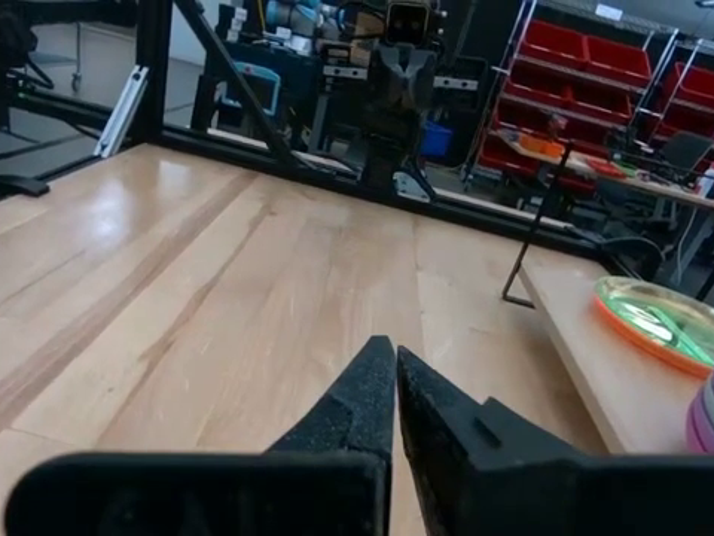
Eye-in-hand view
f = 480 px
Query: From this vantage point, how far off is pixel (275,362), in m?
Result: ~0.342 m
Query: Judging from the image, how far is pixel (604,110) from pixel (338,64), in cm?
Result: ~386.1 cm
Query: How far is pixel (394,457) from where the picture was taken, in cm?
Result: ~29.0 cm
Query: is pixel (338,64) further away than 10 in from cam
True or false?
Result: true
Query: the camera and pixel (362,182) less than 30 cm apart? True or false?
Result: false
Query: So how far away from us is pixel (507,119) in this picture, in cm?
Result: ~382.4 cm
